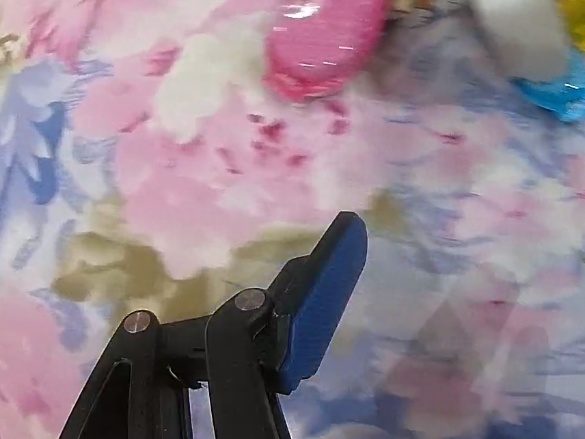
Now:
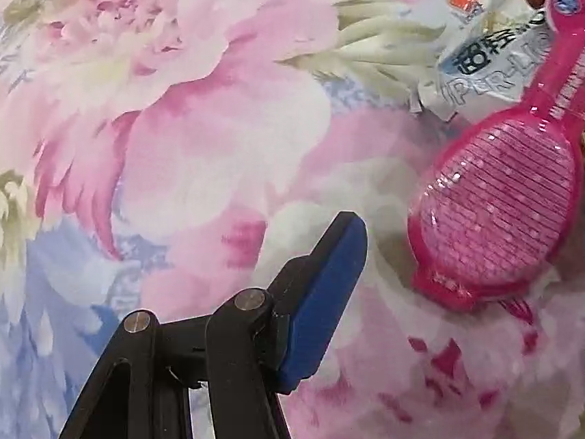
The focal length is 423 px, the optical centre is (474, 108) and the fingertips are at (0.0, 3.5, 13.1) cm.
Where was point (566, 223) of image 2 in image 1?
[367, 34]
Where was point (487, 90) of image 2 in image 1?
out of view
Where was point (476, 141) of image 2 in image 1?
out of view
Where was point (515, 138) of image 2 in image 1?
out of view
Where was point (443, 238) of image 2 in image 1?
[285, 45]
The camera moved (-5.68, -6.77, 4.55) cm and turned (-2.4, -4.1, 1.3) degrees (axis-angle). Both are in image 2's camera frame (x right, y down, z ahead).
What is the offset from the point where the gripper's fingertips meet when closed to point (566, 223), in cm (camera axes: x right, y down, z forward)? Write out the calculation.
Match in image 1: (367, 34)
Lens distortion: small
Corrected for the turn = (367, 34) rotated by (2.4, 4.1, -1.3) degrees = (396, 19)
Shift in y = 19 − 223 = -204 px
Pixels from centre = 19 − 108 = -89 px
Depth = (focal length × move down − pixels from centre × move ahead) / shift = (423 × (-6.77) − (-89) × 4.55) / (-204) = (-2863.71 − (-404.95)) / (-204) = -2458.76 / (-204) = 12.1 cm
Right of the camera ≈ 2.8 cm
Down from the camera ≈ 3.4 cm
Offset = (right, down, depth) − fingertips = (2.8, 3.4, 12.1) − (0.0, 3.5, 13.1) = (2.8, -0.1, -1.0) cm
Would closing now pinch that exact spot? maybe
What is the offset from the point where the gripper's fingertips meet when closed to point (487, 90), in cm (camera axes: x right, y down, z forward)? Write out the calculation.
Match in image 1: out of view, so can't triangulate
Depth ≈ 12.6 cm
Right of the camera = (x − centre x) × depth / focal length = (487 − 474) × 12.6 / 423 = 0.4 cm
Down from the camera = (y − centre y) × depth / focal length = (90 − 108) × 12.6 / 423 = -0.5 cm
Offset = (right, down, depth) − fingertips = (0.4, -0.5, 12.6) − (0.0, 3.5, 13.1) = (0.4, -4.0, -0.5) cm
Would closing now pinch that exact spot? no
